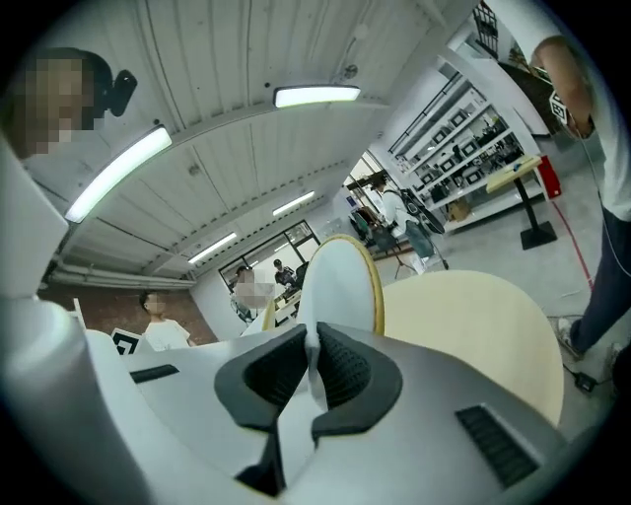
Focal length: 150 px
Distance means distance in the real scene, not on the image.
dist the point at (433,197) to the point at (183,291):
6.78 m.
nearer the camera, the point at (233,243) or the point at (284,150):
The point at (284,150).
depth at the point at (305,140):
2.35 m.
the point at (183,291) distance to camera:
3.63 m.
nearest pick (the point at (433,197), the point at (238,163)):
The point at (238,163).
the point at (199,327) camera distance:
3.34 m.
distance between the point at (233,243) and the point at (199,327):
2.72 m.
